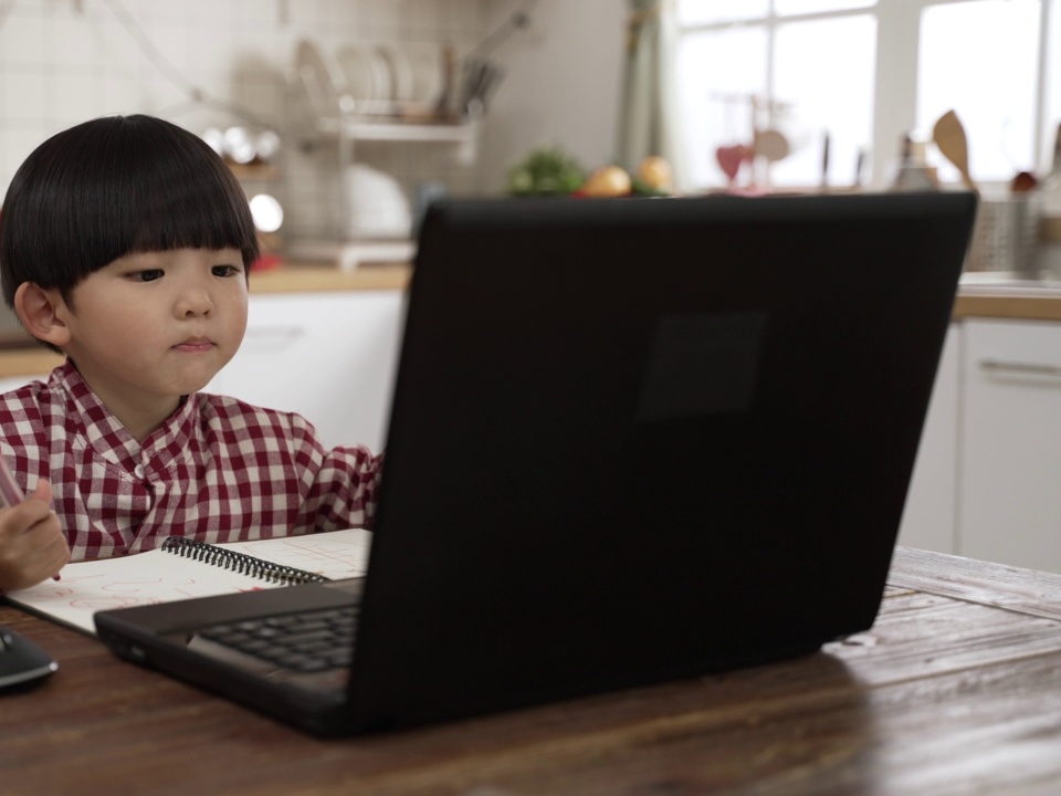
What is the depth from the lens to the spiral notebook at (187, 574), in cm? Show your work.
Edges: (7, 600), (369, 540)
Actual span parallel to the image plane ≈ 23.7 cm
Span in pixels = sqrt((369 - 7)^2 + (600 - 540)^2) = 367 px
Focal length ≈ 1460 px
Distance from the camera = focal length * actual span / span in pixels = 1460 * 23.7 / 367 = 94.3 cm
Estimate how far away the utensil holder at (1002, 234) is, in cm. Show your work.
Edges: (1002, 192), (1002, 272)
Actual span parallel to the image plane ≈ 15.3 cm
Span in pixels = 272 - 192 = 80 px
Distance from the camera = focal length * actual span / span in pixels = 1460 * 15.3 / 80 = 279.2 cm
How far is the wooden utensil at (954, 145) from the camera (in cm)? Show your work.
Edges: (951, 110), (971, 190)
Actual span parallel to the image plane ≈ 15.5 cm
Span in pixels = sqrt((971 - 951)^2 + (190 - 110)^2) = 82 px
Distance from the camera = focal length * actual span / span in pixels = 1460 * 15.5 / 82 = 276.0 cm
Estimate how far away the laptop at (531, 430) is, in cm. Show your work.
Edges: (93, 618), (881, 607)
Actual span parallel to the image plane ≈ 33.8 cm
Span in pixels = sqrt((881 - 93)^2 + (618 - 607)^2) = 788 px
Distance from the camera = focal length * actual span / span in pixels = 1460 * 33.8 / 788 = 62.6 cm
